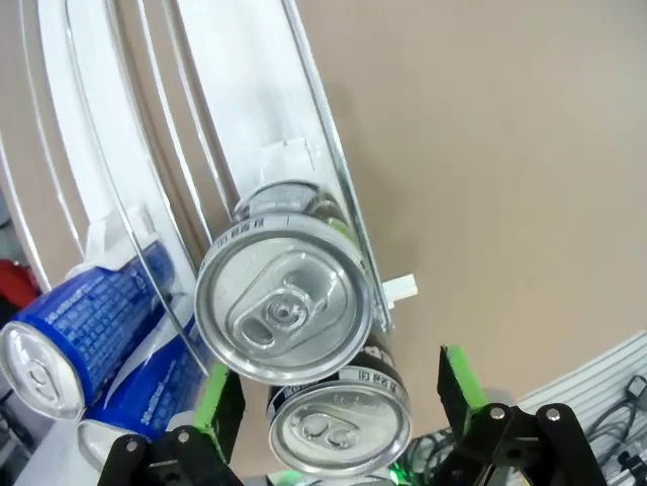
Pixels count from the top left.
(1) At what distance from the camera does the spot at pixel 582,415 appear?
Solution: 54.0cm
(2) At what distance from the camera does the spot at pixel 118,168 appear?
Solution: 21.8cm
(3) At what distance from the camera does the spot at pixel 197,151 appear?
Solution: 22.4cm
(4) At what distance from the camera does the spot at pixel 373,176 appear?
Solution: 23.9cm
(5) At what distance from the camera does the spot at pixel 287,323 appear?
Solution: 10.6cm
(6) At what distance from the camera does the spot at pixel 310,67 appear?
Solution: 21.0cm
